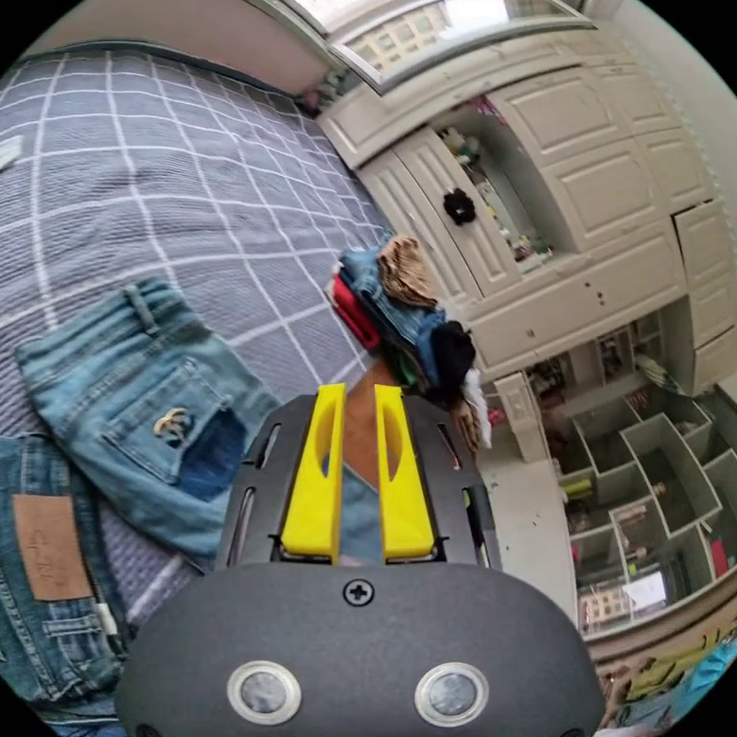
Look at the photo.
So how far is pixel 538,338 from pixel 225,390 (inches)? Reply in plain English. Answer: Going straight from pixel 538,338 to pixel 225,390 covers 87.0 in.
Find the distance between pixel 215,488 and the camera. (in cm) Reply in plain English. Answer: The camera is separated from pixel 215,488 by 34.8 cm.
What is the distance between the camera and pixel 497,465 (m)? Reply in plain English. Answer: Pixel 497,465 is at a depth of 2.722 m.
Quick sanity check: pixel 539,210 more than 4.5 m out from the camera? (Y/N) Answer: N.
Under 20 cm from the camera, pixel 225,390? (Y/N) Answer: N.
